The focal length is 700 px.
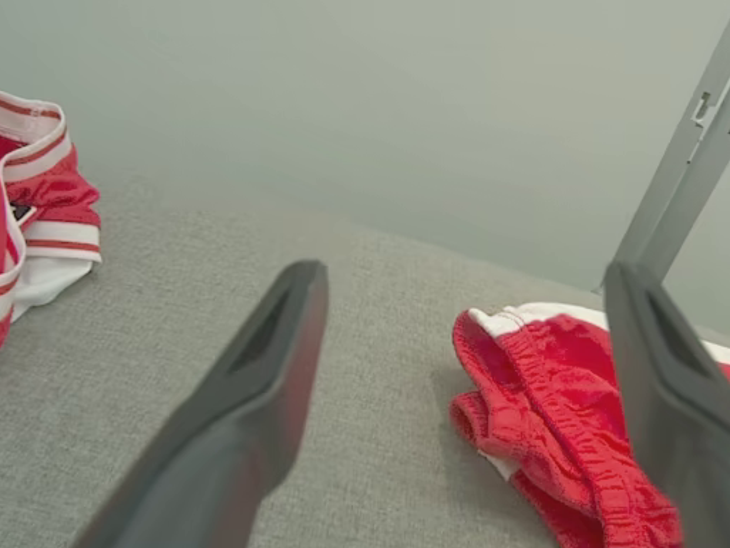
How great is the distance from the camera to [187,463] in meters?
0.07

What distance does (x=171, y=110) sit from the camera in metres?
0.79

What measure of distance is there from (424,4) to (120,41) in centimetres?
32.7

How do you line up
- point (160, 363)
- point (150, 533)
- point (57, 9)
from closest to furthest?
point (150, 533), point (160, 363), point (57, 9)

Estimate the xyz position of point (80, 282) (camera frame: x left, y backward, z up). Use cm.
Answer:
(14.1, -36.5, -0.4)

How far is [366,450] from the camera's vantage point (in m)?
0.31

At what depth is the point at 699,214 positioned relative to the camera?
791 millimetres

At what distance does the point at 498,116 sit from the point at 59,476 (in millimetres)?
608

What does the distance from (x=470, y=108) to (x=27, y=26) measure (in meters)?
0.48

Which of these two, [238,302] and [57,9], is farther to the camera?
[57,9]

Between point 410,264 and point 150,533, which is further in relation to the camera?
point 410,264

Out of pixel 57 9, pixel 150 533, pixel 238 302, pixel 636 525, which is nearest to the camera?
pixel 150 533

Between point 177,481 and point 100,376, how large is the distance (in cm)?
26.0

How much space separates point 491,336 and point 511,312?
0.052 feet

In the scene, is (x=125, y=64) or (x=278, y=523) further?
(x=125, y=64)

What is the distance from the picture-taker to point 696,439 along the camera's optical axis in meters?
0.07

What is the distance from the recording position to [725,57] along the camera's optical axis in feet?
2.32

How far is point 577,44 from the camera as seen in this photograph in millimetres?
714

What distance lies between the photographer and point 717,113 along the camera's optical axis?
2.408 ft

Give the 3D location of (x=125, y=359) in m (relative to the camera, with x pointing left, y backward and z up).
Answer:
(0.105, -0.325, -0.038)

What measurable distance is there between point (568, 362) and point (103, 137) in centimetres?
64.6

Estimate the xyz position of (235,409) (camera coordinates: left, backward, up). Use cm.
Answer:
(1.4, -7.9, -1.5)

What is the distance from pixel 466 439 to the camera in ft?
1.09
